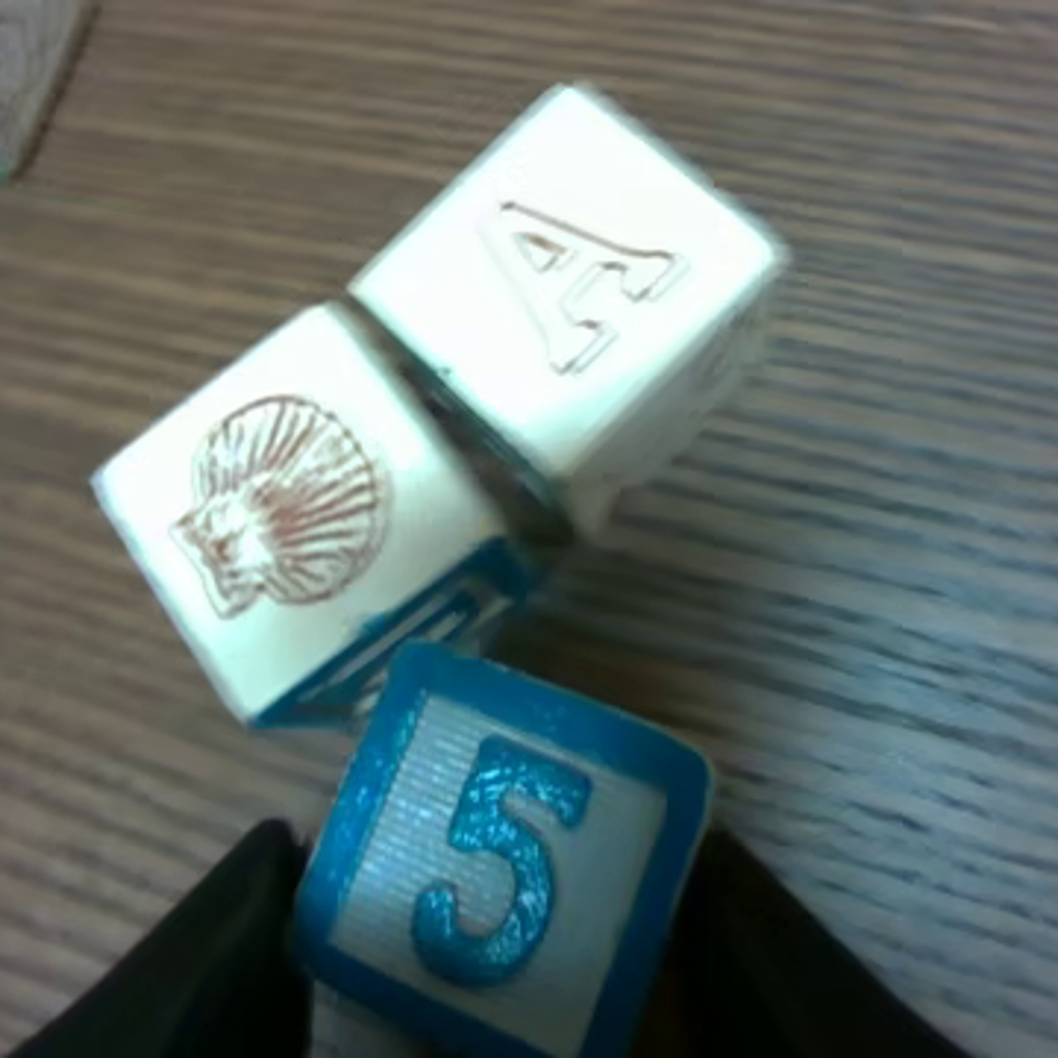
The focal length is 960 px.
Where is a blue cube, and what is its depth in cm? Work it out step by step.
Location: (489, 894)
Endpoints: (335, 804), (666, 927)
Size in the image = √((666 - 335)² + (927 - 804)²) = 353 px
Physical size ≈ 2.9 cm
Distance = focal length · physical size / size in the image = 960 · 2.9 / 353 = 7.9 cm
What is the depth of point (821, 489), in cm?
11.4
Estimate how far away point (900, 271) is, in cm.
11.8
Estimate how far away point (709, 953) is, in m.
0.082
